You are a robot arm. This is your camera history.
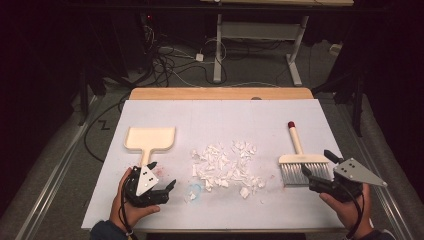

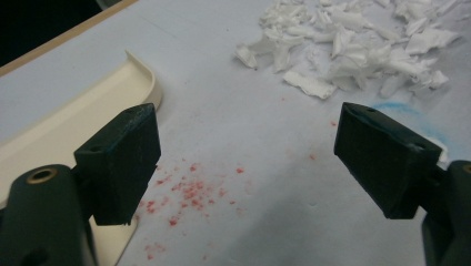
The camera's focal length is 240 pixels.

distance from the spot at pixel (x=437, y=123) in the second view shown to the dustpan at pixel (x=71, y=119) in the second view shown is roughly 28.8 centimeters
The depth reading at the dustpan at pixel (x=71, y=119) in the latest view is 22.6 centimeters.
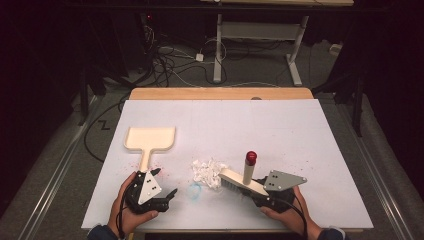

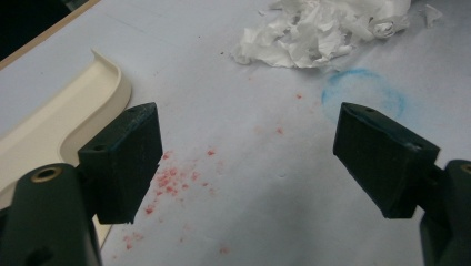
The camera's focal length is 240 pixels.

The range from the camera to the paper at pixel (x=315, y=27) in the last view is 16.4 centimeters.
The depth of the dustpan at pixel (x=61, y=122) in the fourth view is 21.5 centimeters.
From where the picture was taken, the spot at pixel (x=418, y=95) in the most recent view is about 13.8 centimeters away.
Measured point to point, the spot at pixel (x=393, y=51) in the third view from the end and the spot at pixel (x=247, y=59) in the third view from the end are 11.3 centimeters apart.
